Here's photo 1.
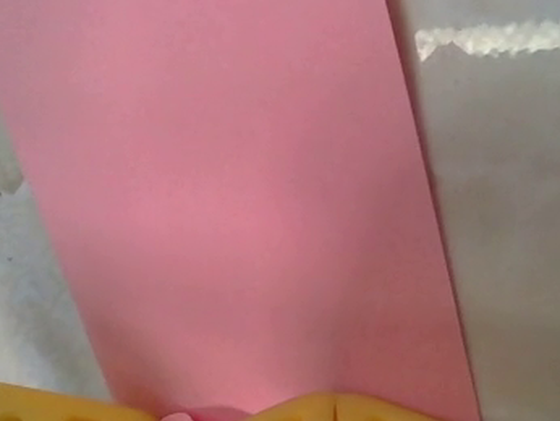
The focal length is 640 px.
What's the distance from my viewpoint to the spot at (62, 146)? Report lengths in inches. About 5.2 inches
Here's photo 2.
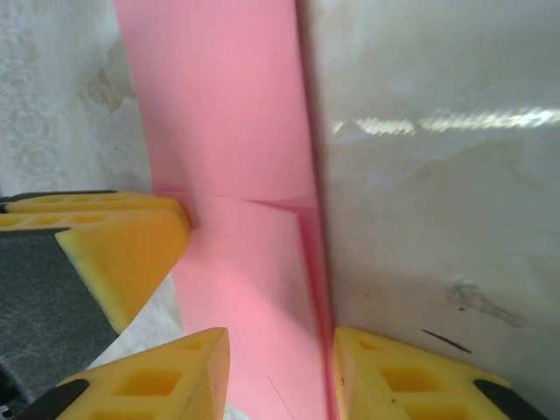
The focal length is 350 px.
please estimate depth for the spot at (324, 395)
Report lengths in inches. About 4.1 inches
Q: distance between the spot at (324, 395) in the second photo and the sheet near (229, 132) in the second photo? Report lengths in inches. About 3.4 inches
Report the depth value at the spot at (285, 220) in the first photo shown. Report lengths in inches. About 3.6 inches
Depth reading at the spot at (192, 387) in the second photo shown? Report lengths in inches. About 2.4 inches
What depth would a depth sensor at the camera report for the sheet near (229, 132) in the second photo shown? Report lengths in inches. About 4.2 inches
